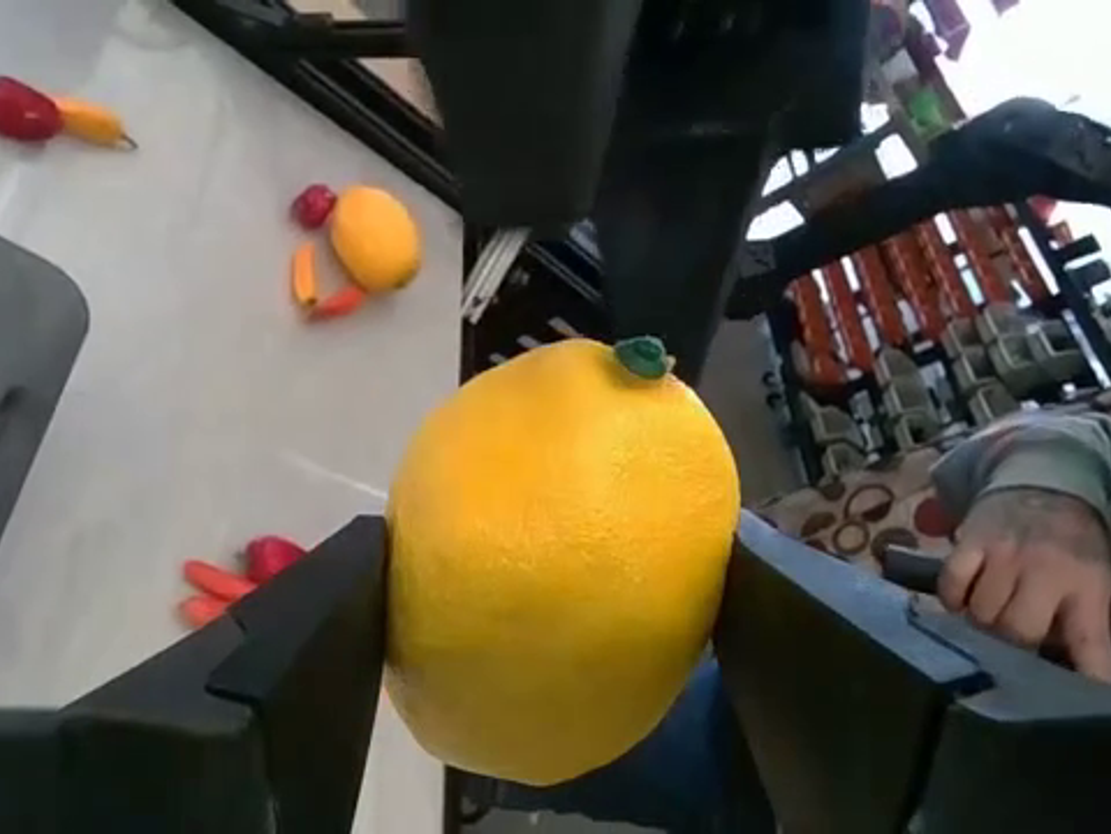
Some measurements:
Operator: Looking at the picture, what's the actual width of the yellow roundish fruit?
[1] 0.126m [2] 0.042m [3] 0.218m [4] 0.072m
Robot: 2
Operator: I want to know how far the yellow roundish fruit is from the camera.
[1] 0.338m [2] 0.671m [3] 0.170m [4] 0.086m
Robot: 4
